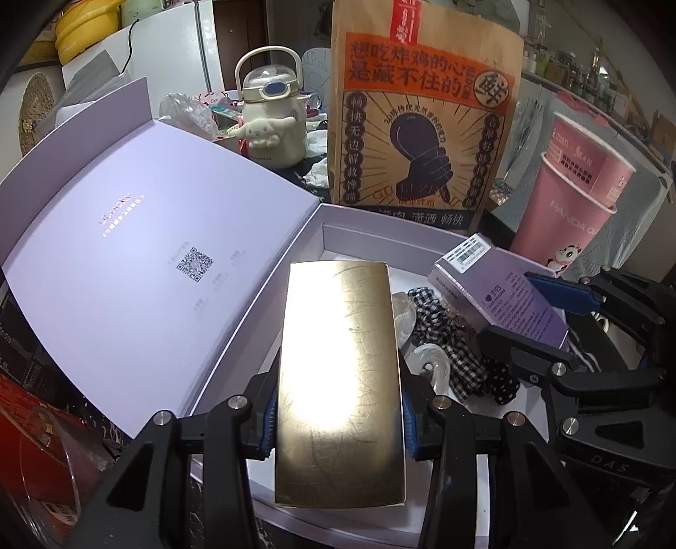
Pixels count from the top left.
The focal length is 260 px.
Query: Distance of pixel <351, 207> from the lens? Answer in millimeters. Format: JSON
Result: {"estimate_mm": 208}
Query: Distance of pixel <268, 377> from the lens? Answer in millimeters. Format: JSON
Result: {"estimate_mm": 90}
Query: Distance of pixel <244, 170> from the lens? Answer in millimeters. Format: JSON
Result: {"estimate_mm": 195}
